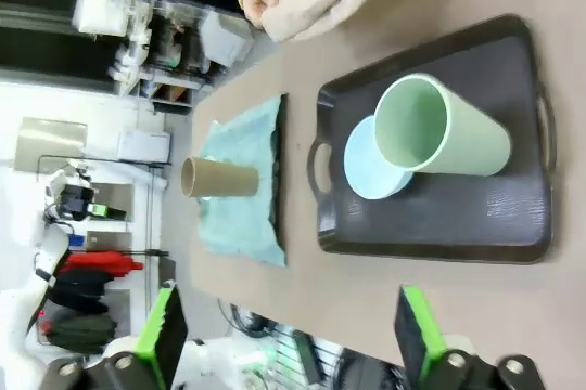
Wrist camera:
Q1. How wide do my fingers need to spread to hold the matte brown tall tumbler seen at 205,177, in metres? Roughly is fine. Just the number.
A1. 0.07

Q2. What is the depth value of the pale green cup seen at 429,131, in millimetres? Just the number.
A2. 398

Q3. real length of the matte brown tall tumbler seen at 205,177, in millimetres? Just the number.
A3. 165

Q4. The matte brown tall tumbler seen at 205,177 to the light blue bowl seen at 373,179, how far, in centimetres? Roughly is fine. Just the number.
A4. 39

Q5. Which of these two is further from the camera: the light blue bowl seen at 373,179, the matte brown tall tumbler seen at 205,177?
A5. matte brown tall tumbler

